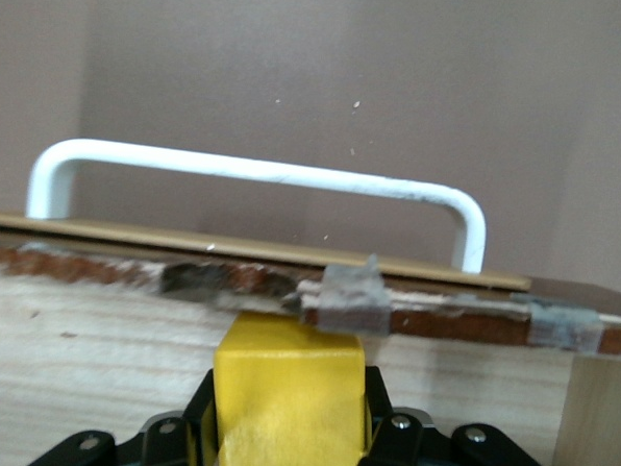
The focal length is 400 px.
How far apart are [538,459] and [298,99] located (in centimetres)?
25.2

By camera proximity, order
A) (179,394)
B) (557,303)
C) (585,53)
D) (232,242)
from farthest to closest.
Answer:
(585,53), (179,394), (232,242), (557,303)

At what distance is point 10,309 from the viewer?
0.588ft

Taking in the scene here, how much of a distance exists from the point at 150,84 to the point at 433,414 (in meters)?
0.270

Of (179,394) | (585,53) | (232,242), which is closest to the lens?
(232,242)

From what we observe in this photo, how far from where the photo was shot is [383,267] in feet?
0.454

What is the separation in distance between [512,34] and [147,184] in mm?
277

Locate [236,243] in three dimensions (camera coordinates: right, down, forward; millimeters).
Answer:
(-27, 4, 147)

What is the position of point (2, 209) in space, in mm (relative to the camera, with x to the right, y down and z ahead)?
(-221, -17, 293)

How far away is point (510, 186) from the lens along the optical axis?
290 millimetres

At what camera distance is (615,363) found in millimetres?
157

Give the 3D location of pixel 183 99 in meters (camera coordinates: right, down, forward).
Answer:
(-0.088, -0.093, 0.283)

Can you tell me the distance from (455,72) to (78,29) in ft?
0.855

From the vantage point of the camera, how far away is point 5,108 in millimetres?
285

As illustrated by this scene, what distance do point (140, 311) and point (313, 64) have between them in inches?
7.78

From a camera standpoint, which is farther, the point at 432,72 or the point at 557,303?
the point at 432,72

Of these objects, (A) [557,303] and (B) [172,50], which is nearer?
(A) [557,303]

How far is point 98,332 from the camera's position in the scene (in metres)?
0.180

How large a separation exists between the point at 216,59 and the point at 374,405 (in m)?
0.247

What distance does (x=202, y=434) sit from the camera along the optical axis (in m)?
0.122

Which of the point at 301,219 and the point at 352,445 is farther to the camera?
the point at 301,219

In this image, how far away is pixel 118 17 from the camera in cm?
27.7

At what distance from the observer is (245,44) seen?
0.914 ft
